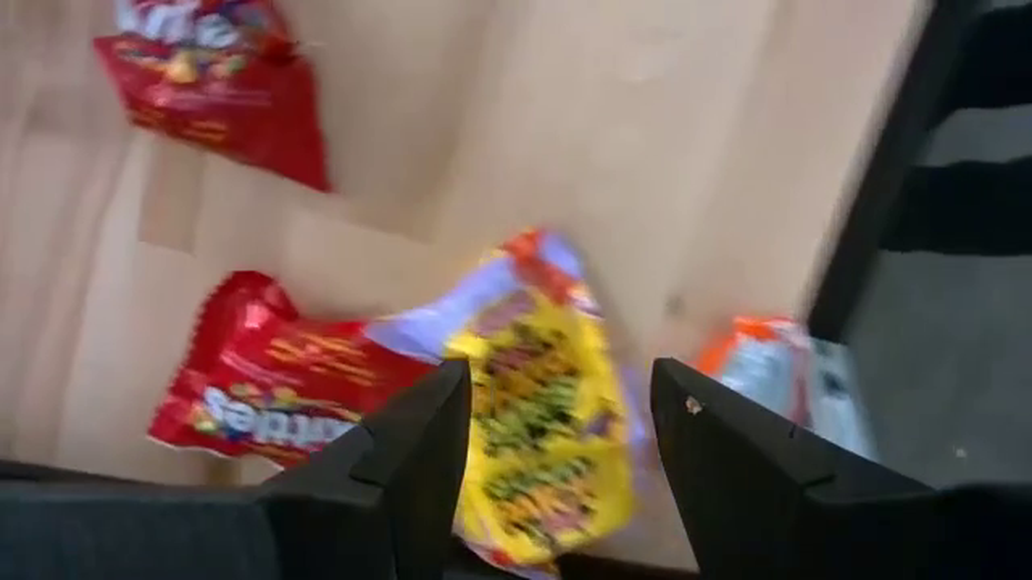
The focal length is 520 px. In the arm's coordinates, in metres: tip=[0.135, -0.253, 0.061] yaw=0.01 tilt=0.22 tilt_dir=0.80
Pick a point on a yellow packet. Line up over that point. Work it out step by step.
Yellow packet: at (540, 401)
Going straight down, the gripper lands at: (531, 331)
Offset right in the image ~ 0.003 m
Offset up in the image ~ -0.022 m
Image right, in the arm's axes = (cos(yaw), sin(yaw)) = (cos(0.01), sin(0.01)) = (1.000, 0.010)
Image up, in the arm's axes = (-sin(yaw), cos(yaw)) = (-0.010, 1.000)
Move = offset right * image right + offset up * image up = 0.003 * (1.000, 0.010) + (-0.022) * (-0.010, 1.000) = (0.003, -0.022) m
Target = tip + move = (0.135, -0.253) + (0.003, -0.022) = (0.138, -0.275) m
Length of the move = sqrt(0.003**2 + (-0.022)**2) = 0.022 m
Already lined up (within 0.02 m)? 0.022 >= 0.02, so no
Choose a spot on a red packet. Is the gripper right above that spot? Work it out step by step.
Red packet: at (258, 387)
Going straight down, the gripper lands at: (531, 331)
Offset right in the image ~ -0.081 m
Offset up in the image ~ -0.018 m
Image right, in the arm's axes = (cos(yaw), sin(yaw)) = (cos(0.01), sin(0.01)) = (1.000, 0.010)
Image up, in the arm's axes = (-sin(yaw), cos(yaw)) = (-0.010, 1.000)
Move = offset right * image right + offset up * image up = -0.081 * (1.000, 0.010) + (-0.018) * (-0.010, 1.000) = (-0.081, -0.019) m
Target = tip + move = (0.135, -0.253) + (-0.081, -0.019) = (0.054, -0.272) m
Length of the move = sqrt((-0.081)**2 + (-0.019)**2) = 0.083 m
Lined up (within 0.02 m)? 0.083 >= 0.02, so no
